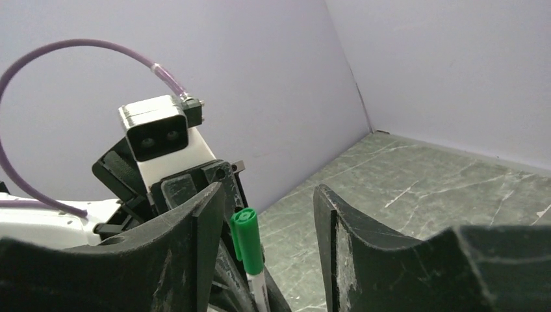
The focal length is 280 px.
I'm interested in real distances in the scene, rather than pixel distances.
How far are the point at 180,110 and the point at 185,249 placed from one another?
138 millimetres

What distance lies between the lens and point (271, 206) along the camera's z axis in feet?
2.814

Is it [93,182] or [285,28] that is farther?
[285,28]

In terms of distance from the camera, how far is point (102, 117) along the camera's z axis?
0.617 m

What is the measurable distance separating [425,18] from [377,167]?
1.206 ft

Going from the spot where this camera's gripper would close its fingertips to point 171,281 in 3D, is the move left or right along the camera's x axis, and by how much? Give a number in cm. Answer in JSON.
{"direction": "left", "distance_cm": 2.6}

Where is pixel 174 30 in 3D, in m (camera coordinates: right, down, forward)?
(-0.241, -0.281, 0.637)

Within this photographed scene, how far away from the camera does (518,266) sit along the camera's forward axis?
32 mm

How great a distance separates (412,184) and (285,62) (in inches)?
17.77

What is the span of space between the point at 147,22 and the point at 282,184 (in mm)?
542

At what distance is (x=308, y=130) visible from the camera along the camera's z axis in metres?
0.851

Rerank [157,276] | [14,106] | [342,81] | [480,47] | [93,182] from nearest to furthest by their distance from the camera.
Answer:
[157,276] < [480,47] < [14,106] < [93,182] < [342,81]

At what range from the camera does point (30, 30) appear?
53.5 cm

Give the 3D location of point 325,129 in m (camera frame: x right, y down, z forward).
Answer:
(0.139, -0.080, 0.877)

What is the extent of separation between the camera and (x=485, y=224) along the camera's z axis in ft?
1.615

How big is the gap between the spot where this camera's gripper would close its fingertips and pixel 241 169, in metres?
0.096

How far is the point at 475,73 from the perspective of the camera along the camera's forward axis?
552 millimetres

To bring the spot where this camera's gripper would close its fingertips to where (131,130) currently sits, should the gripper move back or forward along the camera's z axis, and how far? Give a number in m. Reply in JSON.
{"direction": "forward", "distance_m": 0.042}

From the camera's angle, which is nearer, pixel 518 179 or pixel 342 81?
pixel 518 179

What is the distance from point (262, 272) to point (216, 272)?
43 millimetres

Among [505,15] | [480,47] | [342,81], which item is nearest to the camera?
[505,15]

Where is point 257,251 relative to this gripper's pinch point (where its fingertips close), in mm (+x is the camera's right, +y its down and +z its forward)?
(-6, 33, 0)

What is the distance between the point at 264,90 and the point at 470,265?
755 mm

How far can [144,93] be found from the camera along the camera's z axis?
0.641 m

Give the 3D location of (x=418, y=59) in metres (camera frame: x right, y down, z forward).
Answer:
(0.317, -0.219, 0.643)

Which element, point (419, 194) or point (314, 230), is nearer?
point (419, 194)

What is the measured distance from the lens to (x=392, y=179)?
0.696 meters
